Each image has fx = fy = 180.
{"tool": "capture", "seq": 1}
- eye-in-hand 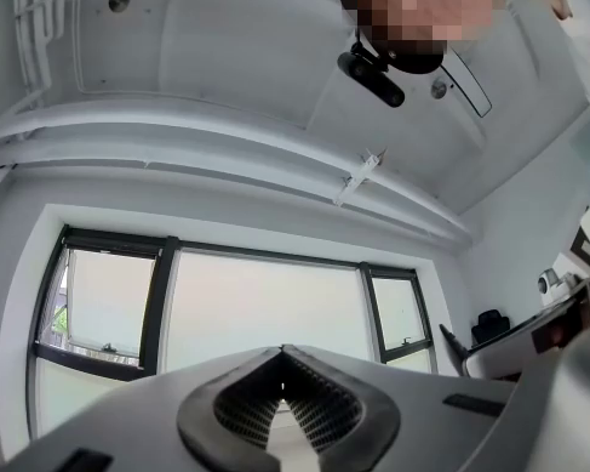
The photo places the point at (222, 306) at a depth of 4 ft.
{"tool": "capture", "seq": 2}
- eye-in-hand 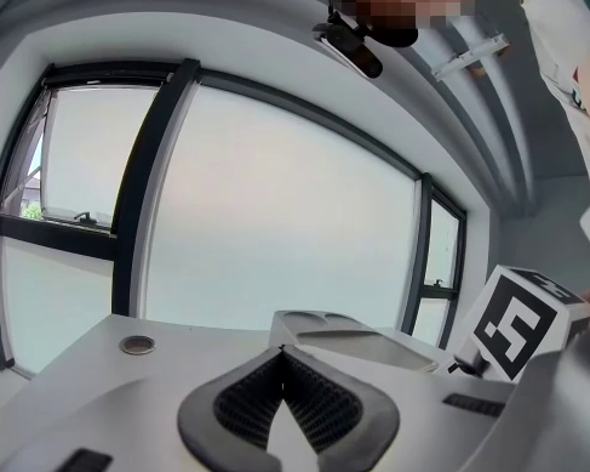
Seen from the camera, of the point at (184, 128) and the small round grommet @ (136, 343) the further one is the point at (184, 128).
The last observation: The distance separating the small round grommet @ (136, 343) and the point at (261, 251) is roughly 2 ft.
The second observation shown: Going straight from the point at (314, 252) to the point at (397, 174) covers 3 ft.
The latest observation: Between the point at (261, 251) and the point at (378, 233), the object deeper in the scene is the point at (378, 233).
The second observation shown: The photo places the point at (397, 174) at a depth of 4 ft.
